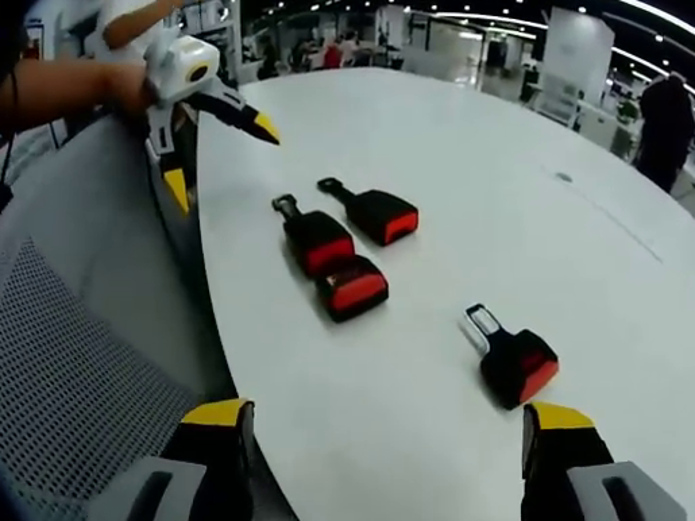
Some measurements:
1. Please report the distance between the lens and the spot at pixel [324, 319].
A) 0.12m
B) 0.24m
B
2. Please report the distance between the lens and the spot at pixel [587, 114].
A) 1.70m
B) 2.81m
A
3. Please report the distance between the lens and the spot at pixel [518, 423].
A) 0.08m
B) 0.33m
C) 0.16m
C
